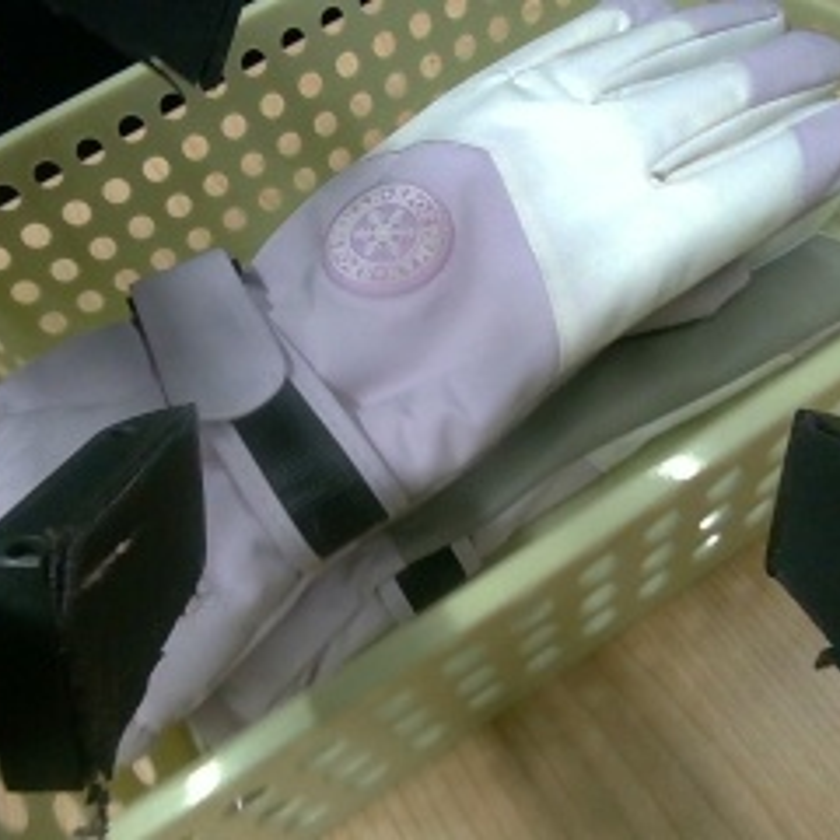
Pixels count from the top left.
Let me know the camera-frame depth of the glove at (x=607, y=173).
Approx. 173 millimeters.
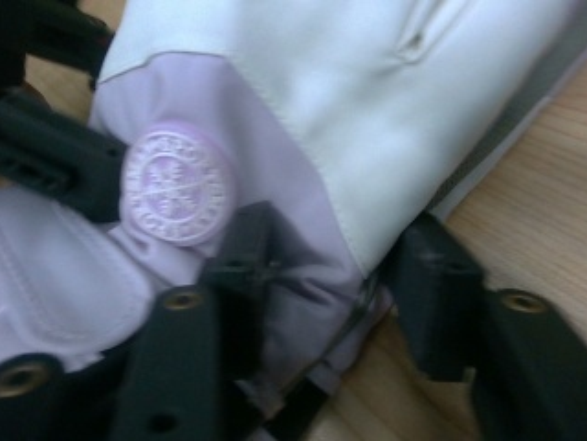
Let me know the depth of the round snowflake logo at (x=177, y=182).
Approx. 95 millimeters.
